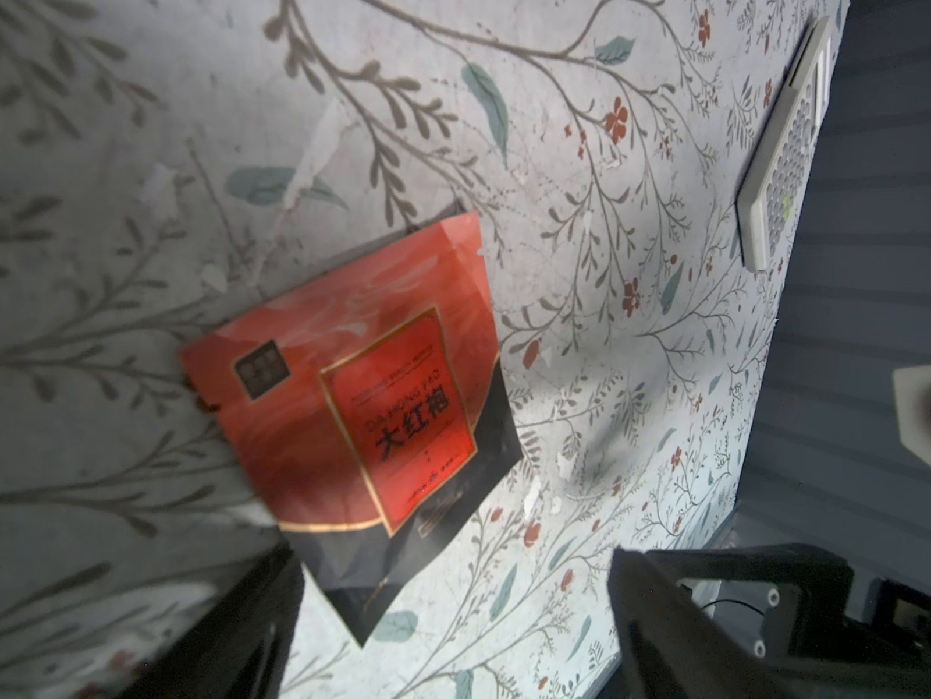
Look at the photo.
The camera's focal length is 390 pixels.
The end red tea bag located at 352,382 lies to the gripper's left.
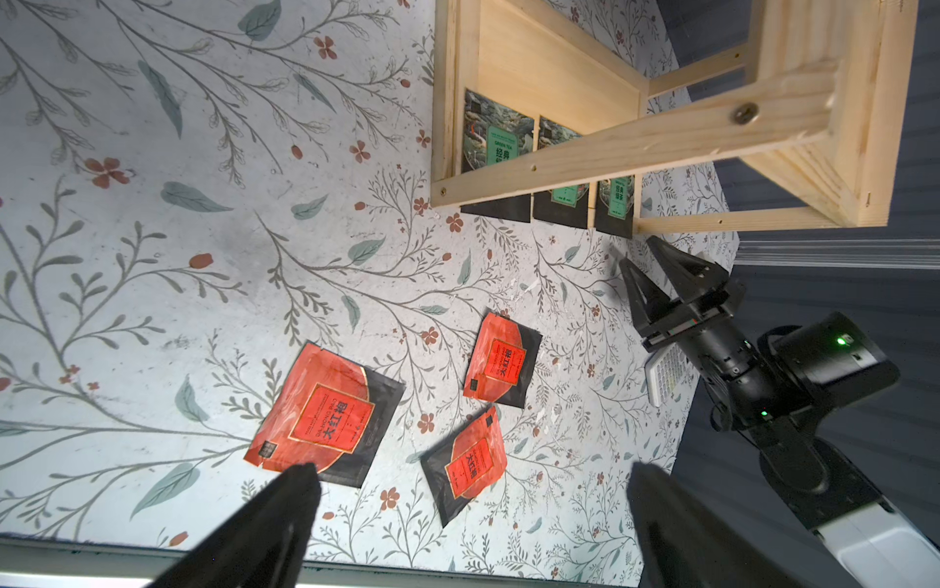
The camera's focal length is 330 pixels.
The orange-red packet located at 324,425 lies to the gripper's left.
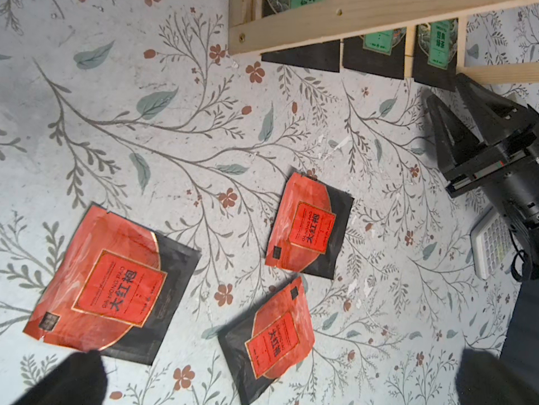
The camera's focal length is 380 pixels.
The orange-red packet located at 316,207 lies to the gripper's right.
